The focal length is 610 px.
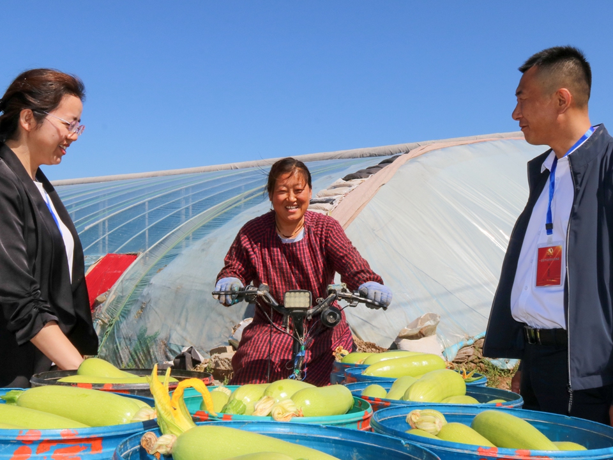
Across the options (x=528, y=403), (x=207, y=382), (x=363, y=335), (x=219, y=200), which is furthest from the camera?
(x=219, y=200)

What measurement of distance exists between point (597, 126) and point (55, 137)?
218 cm

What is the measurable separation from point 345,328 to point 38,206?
186 cm

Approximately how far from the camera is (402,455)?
3.55 ft

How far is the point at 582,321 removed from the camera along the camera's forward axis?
2153 millimetres

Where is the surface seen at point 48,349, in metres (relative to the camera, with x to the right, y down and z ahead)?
(-0.87, 0.40, 2.06)

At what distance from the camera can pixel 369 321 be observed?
7.19 metres

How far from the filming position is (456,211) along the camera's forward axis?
9442 millimetres

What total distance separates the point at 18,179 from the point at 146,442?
5.10 feet

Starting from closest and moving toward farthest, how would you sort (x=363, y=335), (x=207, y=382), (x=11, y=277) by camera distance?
(x=207, y=382) < (x=11, y=277) < (x=363, y=335)

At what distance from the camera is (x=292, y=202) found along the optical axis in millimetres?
3335

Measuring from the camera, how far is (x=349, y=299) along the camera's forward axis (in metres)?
3.13

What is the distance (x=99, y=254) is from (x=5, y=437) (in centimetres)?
883

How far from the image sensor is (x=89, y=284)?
350 inches

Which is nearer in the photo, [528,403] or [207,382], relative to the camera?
[207,382]

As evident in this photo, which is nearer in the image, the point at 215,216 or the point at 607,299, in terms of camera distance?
the point at 607,299

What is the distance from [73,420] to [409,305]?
21.2ft

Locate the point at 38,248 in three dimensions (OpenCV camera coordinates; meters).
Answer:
(-1.00, 0.07, 2.29)

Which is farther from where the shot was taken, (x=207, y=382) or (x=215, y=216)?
(x=215, y=216)

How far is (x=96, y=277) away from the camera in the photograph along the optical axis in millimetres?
8927

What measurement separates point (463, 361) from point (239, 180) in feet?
19.5

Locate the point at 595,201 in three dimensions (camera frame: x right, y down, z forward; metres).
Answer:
(1.05, -0.10, 2.24)

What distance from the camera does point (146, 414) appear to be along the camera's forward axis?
50.1 inches
